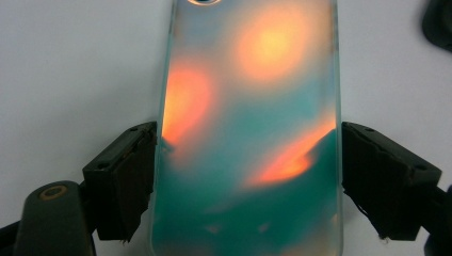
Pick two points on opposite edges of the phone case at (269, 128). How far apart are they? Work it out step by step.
Physical size ~ 6.6 cm
Opposite edges: (161, 128), (338, 128)
Size in the image = 338 - 161 = 177 px
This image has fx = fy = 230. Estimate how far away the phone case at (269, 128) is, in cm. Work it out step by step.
Distance = focal length * physical size / size in the image = 230 * 6.6 / 177 = 8.6 cm
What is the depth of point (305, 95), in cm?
8.7
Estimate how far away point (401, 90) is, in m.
0.105
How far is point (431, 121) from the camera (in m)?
0.102
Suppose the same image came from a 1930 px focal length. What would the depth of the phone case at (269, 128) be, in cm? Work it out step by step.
Distance = focal length * physical size / size in the image = 1930 * 6.6 / 177 = 72.0 cm
